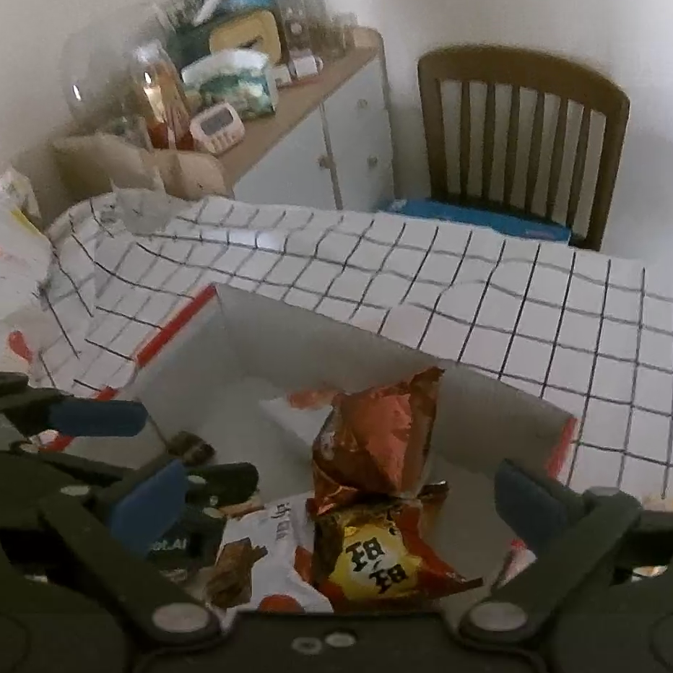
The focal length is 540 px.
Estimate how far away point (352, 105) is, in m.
0.945
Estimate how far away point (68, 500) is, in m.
0.082
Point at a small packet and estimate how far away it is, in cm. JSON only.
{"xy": [371, 450], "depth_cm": 27.8}
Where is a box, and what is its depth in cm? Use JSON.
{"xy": [238, 349], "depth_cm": 43.0}
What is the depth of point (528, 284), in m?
0.481
